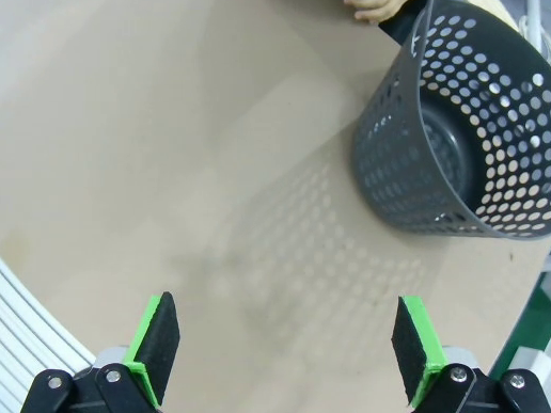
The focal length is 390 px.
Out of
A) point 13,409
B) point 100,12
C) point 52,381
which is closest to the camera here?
point 52,381

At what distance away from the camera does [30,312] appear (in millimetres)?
375

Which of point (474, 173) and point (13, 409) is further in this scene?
point (474, 173)

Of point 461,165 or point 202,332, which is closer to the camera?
point 202,332

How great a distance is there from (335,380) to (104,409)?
0.397 metres

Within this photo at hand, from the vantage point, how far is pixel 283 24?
49.9 centimetres

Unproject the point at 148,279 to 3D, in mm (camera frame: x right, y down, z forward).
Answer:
(-141, 81, 410)

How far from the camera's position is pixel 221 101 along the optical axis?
462mm

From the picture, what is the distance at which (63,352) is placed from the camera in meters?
0.375

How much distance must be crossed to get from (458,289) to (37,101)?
60.9cm

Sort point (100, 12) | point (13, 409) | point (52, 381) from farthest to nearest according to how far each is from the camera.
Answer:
1. point (100, 12)
2. point (13, 409)
3. point (52, 381)

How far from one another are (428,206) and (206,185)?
0.802 feet

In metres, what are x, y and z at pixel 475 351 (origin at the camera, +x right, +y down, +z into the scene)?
(0.281, 0.208, 0.470)

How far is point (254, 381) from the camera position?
0.412m

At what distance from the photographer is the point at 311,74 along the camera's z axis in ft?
1.613

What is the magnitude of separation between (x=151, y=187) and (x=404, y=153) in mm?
277

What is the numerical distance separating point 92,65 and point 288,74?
25.9 cm

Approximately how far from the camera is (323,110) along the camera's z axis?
1.592ft

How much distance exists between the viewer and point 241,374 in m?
0.411

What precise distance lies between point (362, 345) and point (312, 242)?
5.55 inches

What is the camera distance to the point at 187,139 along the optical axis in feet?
1.462

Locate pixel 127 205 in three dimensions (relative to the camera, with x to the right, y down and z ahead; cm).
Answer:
(-16.9, -0.1, 42.0)
